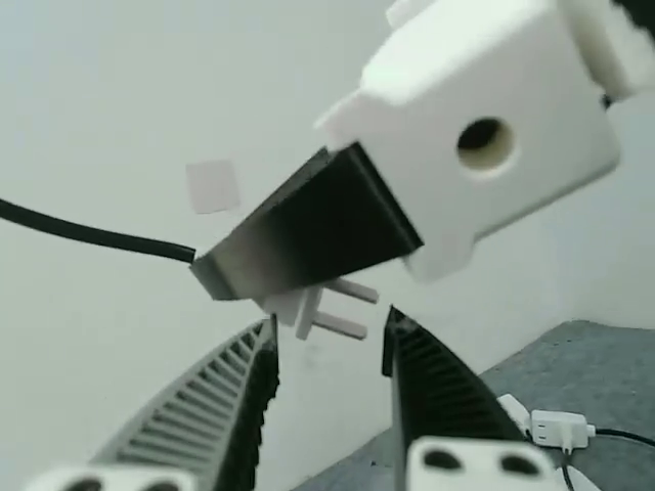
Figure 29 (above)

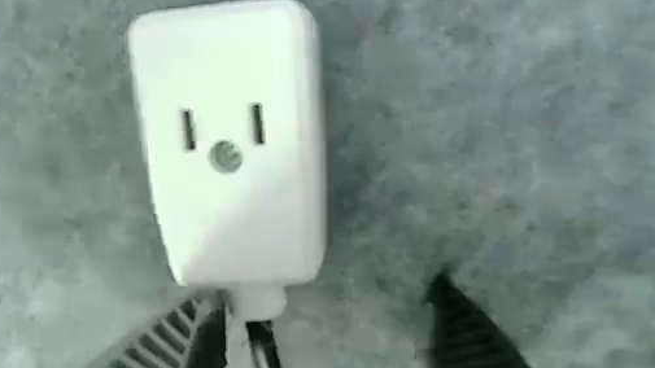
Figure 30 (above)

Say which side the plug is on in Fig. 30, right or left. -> left
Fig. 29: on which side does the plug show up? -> right
